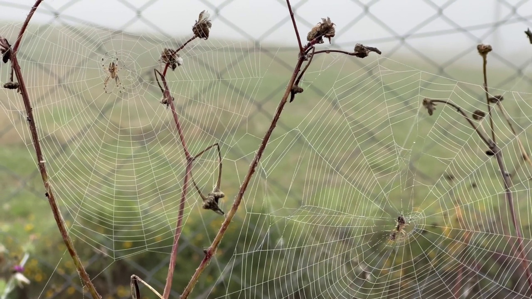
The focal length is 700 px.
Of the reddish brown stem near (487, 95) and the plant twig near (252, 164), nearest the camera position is the plant twig.
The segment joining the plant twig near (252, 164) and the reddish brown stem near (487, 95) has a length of 19 cm.
